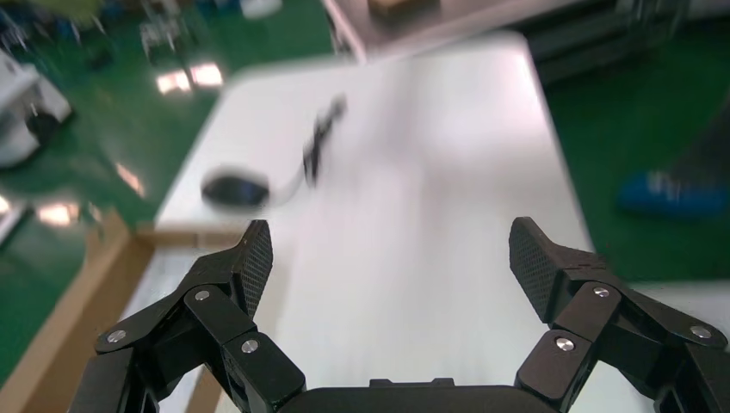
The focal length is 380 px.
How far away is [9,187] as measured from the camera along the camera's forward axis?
1.948 meters

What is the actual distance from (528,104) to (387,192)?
0.845 ft

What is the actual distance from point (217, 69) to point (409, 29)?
5.504 ft

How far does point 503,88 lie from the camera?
1.955ft

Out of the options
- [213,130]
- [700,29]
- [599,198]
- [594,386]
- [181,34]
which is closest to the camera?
[594,386]

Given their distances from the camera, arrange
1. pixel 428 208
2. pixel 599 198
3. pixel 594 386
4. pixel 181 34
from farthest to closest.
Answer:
pixel 181 34 → pixel 599 198 → pixel 428 208 → pixel 594 386

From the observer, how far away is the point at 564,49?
1.388 m

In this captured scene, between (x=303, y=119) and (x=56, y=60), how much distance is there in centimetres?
326.8

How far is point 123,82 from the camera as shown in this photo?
251.9 centimetres

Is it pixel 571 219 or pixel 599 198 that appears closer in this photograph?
pixel 571 219

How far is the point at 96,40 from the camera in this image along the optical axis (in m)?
2.958

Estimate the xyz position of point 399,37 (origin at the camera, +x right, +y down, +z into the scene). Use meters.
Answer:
(0.115, -0.605, 1.298)

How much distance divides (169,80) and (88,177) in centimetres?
89.0

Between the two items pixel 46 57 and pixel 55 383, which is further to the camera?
pixel 46 57

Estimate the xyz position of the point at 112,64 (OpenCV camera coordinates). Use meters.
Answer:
(-1.836, -1.059, 2.684)

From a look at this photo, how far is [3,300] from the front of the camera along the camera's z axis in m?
1.504

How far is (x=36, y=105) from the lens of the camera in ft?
7.061

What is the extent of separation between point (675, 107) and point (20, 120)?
10.733 feet

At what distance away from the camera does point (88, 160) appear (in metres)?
2.021

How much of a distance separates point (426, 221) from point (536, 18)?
1.157 meters

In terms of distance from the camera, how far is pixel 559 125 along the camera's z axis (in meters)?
1.577

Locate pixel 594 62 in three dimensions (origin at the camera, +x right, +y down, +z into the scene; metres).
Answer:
(0.916, -0.598, 1.489)

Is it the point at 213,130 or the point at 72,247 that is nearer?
the point at 213,130
